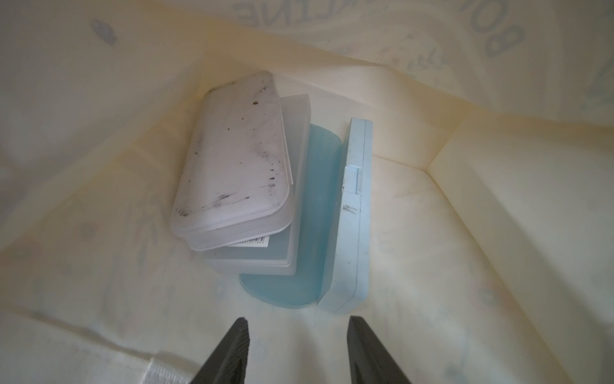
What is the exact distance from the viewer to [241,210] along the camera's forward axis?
0.495ft

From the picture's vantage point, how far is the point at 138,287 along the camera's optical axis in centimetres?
17.6

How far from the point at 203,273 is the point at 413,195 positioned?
0.927 ft

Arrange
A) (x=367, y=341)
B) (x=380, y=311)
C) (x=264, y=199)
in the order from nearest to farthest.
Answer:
(x=367, y=341) < (x=264, y=199) < (x=380, y=311)

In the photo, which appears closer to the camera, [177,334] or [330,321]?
[177,334]

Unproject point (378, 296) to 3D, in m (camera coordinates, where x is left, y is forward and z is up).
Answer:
(-0.082, 0.219, -0.090)

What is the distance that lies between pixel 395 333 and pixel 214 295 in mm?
171

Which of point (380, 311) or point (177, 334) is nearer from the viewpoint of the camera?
point (177, 334)

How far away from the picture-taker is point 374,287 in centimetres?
22.3

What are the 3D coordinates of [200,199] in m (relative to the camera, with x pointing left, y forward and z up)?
(0.077, 0.170, 0.002)

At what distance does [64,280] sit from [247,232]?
0.490 ft

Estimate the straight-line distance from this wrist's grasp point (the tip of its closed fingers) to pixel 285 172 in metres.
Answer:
0.095

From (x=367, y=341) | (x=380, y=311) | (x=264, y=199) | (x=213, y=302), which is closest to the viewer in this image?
(x=367, y=341)

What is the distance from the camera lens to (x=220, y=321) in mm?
177

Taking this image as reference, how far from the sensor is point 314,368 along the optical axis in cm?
17.5

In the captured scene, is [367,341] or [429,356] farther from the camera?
[429,356]

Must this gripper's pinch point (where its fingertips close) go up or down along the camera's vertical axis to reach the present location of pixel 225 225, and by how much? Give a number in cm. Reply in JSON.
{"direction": "up", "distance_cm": 3.5}

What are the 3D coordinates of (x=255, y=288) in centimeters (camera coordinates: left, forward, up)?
(3.8, 19.5, -7.4)

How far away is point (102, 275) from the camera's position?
0.175 m

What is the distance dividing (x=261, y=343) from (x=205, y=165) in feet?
0.484

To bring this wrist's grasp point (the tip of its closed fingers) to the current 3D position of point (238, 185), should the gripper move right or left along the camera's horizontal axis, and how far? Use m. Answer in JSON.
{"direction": "left", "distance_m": 0.047}

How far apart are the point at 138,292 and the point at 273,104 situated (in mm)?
190

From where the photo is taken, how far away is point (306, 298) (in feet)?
0.655

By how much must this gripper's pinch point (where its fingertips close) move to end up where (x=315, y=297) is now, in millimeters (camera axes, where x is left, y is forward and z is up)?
(-15, 106, -33)

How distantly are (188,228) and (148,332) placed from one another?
0.081 meters

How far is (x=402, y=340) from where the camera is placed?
0.663 ft

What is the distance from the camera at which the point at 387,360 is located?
6.7 cm
